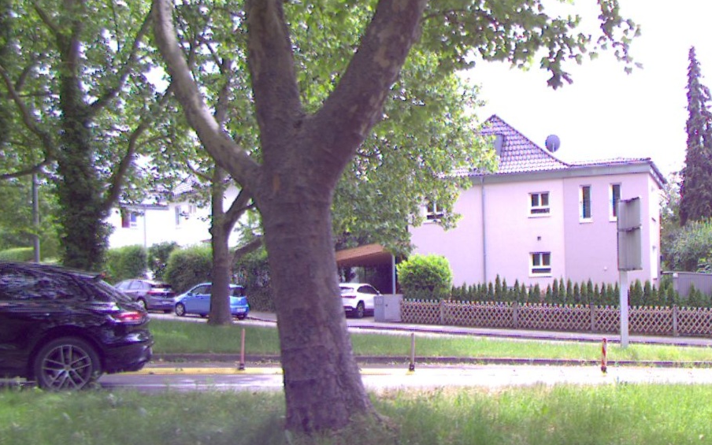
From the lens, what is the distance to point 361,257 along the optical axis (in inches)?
1725

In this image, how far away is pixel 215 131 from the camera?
6717 millimetres

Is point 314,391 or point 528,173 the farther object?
point 528,173

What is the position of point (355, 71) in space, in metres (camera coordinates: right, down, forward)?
(0.01, -1.12, 6.12)

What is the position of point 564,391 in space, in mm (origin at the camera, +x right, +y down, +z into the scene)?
(2304, 1785, 8294)

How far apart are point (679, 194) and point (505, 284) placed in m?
16.1

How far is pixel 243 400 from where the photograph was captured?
7904 mm

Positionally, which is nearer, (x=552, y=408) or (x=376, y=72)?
(x=376, y=72)

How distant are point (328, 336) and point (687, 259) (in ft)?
120

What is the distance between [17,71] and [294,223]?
27139mm

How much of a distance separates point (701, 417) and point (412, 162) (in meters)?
20.5

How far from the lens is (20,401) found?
761cm

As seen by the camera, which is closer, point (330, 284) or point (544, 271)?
point (330, 284)

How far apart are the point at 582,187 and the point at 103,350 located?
3519 centimetres

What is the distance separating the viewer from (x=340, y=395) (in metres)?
6.10

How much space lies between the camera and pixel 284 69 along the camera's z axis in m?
6.35

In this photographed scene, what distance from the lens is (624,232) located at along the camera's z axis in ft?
68.6

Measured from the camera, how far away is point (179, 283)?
141 ft

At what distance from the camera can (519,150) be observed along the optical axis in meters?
38.3

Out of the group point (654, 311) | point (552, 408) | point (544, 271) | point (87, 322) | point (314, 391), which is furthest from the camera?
point (544, 271)

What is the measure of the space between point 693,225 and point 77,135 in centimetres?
3023

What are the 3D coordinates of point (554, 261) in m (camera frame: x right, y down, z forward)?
(9.66, 1.84, 36.82)

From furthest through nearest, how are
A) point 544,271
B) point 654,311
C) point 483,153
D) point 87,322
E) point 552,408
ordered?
1. point 544,271
2. point 654,311
3. point 483,153
4. point 87,322
5. point 552,408
